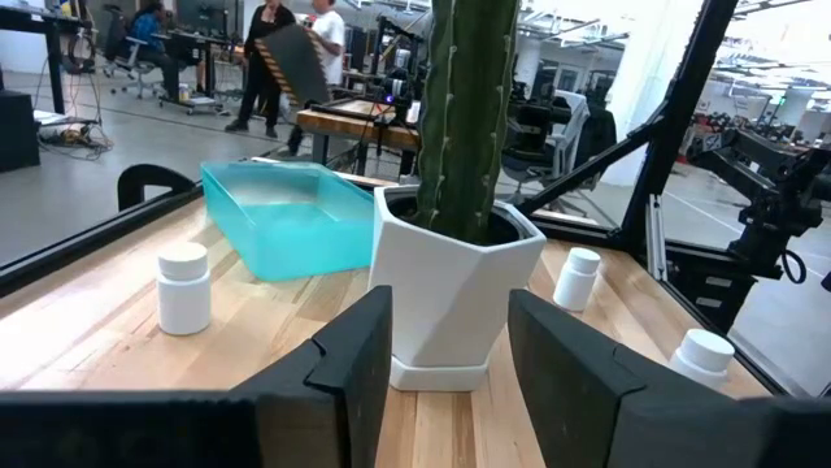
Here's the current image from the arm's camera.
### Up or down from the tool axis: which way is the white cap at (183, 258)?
down

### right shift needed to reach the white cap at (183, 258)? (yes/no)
no

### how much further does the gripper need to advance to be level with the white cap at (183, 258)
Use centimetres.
21.8

